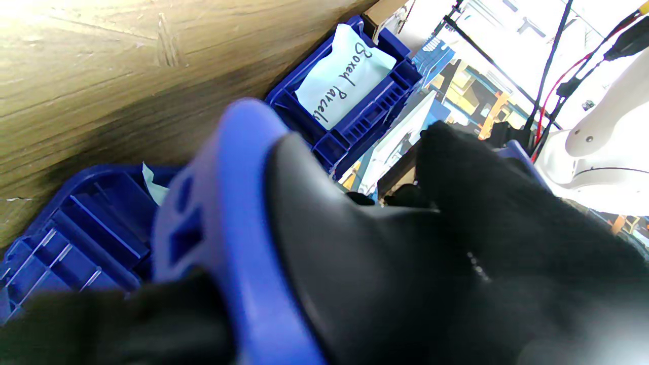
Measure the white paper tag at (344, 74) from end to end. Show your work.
True size: about 12.8 cm
Opposite edges: (314, 117), (366, 45)
Apparent size = sqrt((366 - 314)^2 + (117 - 45)^2) = 89 px
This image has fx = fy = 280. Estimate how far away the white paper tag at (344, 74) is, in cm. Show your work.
Distance = focal length * true size / apparent size = 280 * 12.8 / 89 = 40.3 cm
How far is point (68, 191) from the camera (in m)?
0.226
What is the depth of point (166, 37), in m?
0.215
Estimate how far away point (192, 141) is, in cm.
35.1
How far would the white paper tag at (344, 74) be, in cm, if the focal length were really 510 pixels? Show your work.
Distance = focal length * true size / apparent size = 510 * 12.8 / 89 = 73.3 cm
